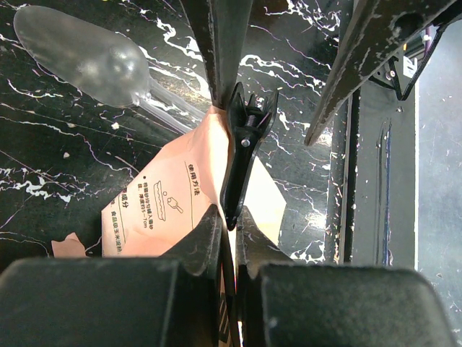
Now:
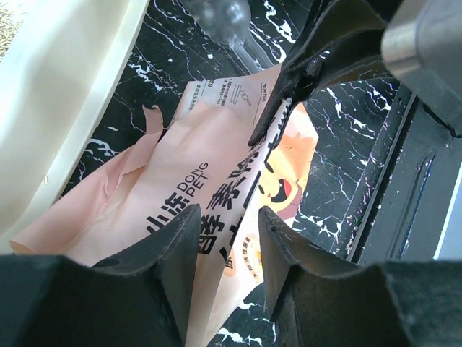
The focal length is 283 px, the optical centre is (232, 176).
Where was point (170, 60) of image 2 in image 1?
[66, 155]
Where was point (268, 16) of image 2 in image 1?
[168, 40]
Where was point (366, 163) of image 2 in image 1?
[329, 166]
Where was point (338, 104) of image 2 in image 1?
[281, 114]
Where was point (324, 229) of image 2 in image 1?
[309, 259]
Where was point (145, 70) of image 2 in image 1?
[38, 184]
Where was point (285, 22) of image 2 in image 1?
[191, 39]
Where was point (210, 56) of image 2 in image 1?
[115, 125]
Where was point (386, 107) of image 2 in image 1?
hidden
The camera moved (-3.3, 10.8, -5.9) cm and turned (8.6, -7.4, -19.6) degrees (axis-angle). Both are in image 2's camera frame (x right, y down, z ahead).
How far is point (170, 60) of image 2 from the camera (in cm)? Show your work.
Match in image 1: (66, 155)
Lens distortion: small
Without the rotation = (66, 155) rotated by (-8.6, 7.4, 19.6) degrees = (121, 152)
Shift in y = 152 - 60 = 92 px
Pixels from centre = 152 - 176 = -24 px
Depth = (focal length · move down - pixels from centre · move ahead) / shift = (283 · 10.8 - (-24) · (-5.9)) / 92 = (3056.4 - 141.6) / 92 = 2914.8 / 92 = 31.7 cm
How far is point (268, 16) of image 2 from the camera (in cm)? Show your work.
Match in image 1: (168, 40)
Lens distortion: small
Without the rotation = (168, 40) rotated by (-8.6, 7.4, 19.6) degrees = (246, 83)
Shift in y = 83 - 16 = 67 px
Pixels from centre = 83 - 176 = -93 px
Depth = (focal length · move down - pixels from centre · move ahead) / shift = (283 · 10.8 - (-93) · (-5.9)) / 67 = (3056.4 - 548.7) / 67 = 2507.7 / 67 = 37.4 cm
